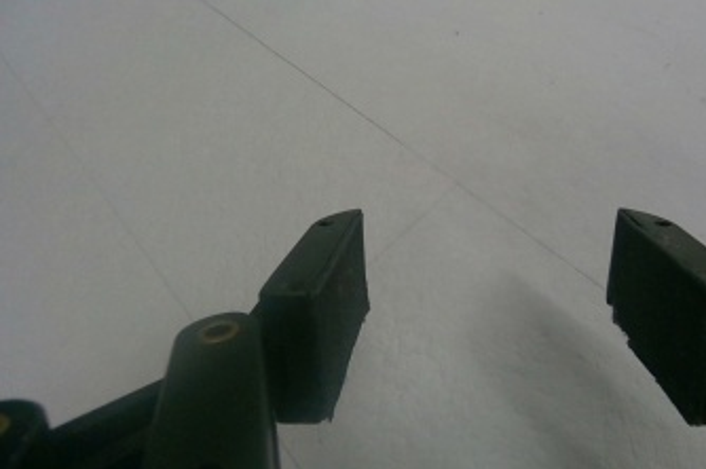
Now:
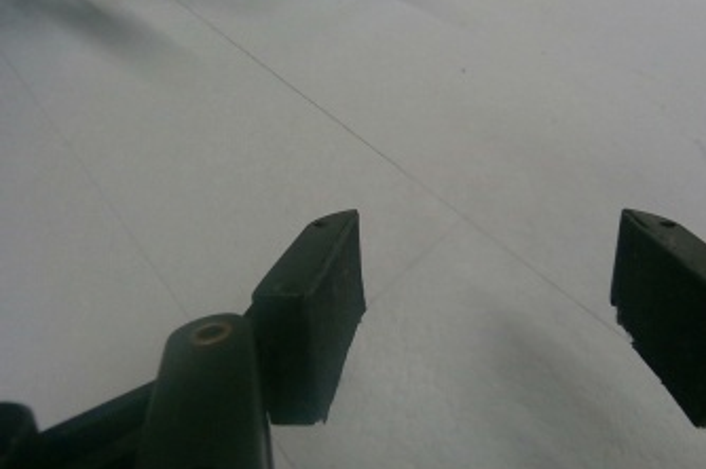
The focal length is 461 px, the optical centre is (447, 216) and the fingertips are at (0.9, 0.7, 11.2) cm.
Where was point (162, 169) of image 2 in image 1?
[146, 141]
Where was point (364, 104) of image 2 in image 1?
[353, 70]
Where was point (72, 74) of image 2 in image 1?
[52, 48]
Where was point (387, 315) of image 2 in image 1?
[378, 286]
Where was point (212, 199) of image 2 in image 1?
[198, 171]
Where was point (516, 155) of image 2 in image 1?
[512, 118]
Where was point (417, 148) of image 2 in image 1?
[408, 114]
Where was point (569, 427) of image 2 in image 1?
[568, 397]
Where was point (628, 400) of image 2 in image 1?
[630, 368]
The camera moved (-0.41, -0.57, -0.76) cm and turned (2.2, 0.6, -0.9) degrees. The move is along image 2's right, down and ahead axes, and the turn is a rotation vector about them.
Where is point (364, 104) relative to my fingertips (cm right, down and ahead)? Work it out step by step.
In image 1: (353, 70)
Lens distortion: small
Without the rotation = (353, 70) rotated by (-2.2, -0.6, 0.9) degrees = (351, 87)
Shift in y = 87 - 104 = -17 px
Pixels from centre = 87 - 216 = -129 px
Depth = (focal length · move down - pixels from centre · move ahead) / shift = (461 · (-0.57) - (-129) · (-0.76)) / (-17) = (-262.77 - 98.04) / (-17) = -360.81 / (-17) = 21.2 cm
Right of the camera = (x - centre x) · depth / focal length = (364 - 447) · 21.2 / 461 = -3.8 cm
Down from the camera = (y - centre y) · depth / focal length = (104 - 216) · 21.2 / 461 = -5.2 cm
Offset = (right, down, depth) - fingertips = (-3.8, -5.2, 21.2) - (0.9, 0.7, 11.2) = (-4.7, -5.9, 10.0) cm
Between the fingers? no
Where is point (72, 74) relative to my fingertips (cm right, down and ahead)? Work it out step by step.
In image 1: (52, 48)
Lens distortion: small
Without the rotation = (52, 48) rotated by (-2.2, -0.6, 0.9) degrees = (51, 60)
Shift in x = 51 - 72 = -21 px
Pixels from centre = 51 - 447 = -396 px
Depth = (focal length · move right - pixels from centre · move ahead) / shift = (461 · (-0.41) - (-396) · (-0.76)) / (-21) = (-189.01 - 300.96) / (-21) = -489.97 / (-21) = 23.3 cm
Right of the camera ≈ -19.1 cm
Down from the camera ≈ -7.3 cm
Offset = (right, down, depth) - fingertips = (-19.1, -7.3, 23.3) - (0.9, 0.7, 11.2) = (-20.0, -8.0, 12.1) cm
Between the fingers? no
